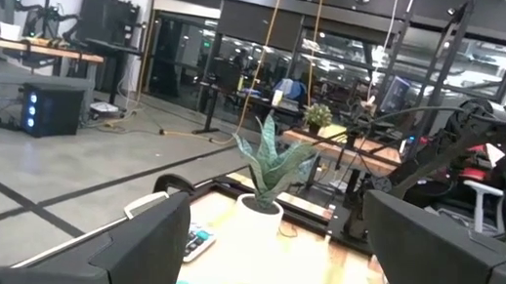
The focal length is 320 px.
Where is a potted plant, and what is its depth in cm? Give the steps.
Location: (317, 114)
Edge pixels: (307, 123), (331, 111)
Size in the image = sqrt((331 - 307)**2 + (123 - 111)**2) = 27 px
Physical size ~ 21.5 cm
Distance = focal length * physical size / size in the image = 320 * 21.5 / 27 = 254.8 cm
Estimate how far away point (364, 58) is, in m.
4.290
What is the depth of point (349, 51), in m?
4.336
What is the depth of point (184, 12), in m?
4.923
